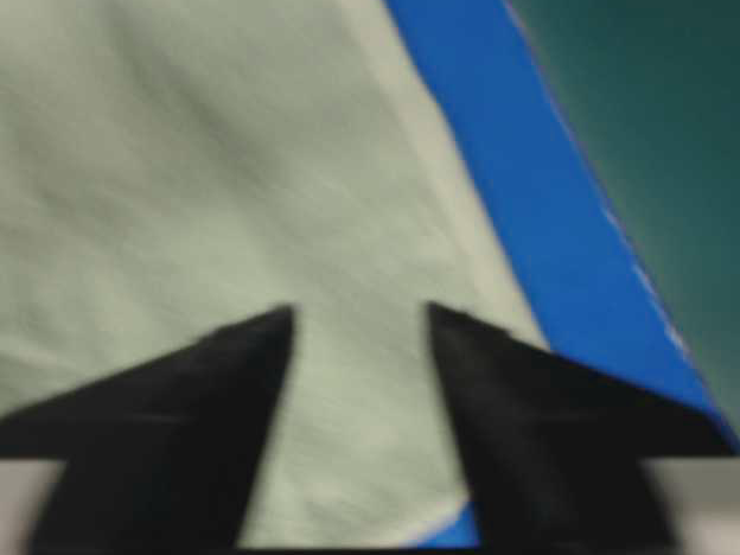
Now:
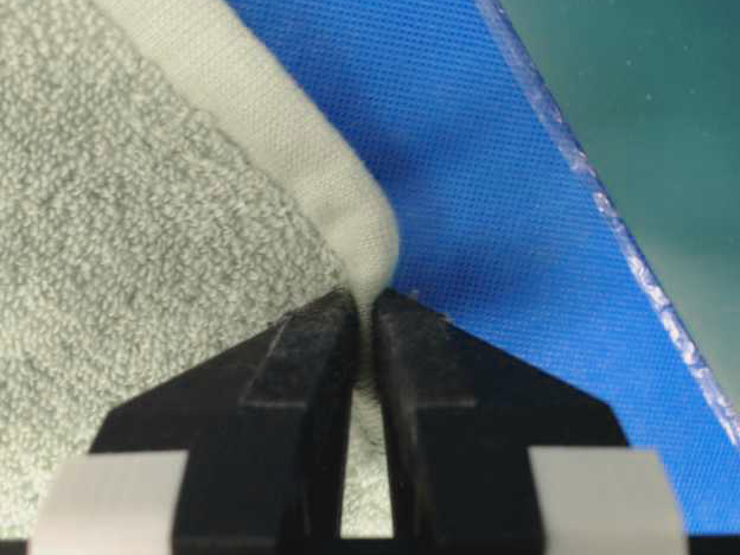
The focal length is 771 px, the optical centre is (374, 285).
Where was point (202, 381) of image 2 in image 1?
on the gripper
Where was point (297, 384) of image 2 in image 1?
on the gripper
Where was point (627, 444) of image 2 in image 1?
on the gripper
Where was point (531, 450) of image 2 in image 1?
on the gripper
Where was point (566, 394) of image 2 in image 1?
on the gripper
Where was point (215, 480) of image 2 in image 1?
on the gripper
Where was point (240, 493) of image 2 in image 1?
on the gripper
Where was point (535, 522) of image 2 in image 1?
on the gripper
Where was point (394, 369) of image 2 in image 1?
on the gripper
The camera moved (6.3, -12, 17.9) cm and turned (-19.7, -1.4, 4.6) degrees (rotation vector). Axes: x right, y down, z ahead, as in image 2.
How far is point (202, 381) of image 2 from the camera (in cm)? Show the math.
In image 1: it moves with the camera, so can't triangulate
Depth by eye ~ 9.9 cm
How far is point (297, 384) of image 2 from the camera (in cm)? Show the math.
In image 1: it moves with the camera, so can't triangulate
Depth by eye ~ 9.9 cm
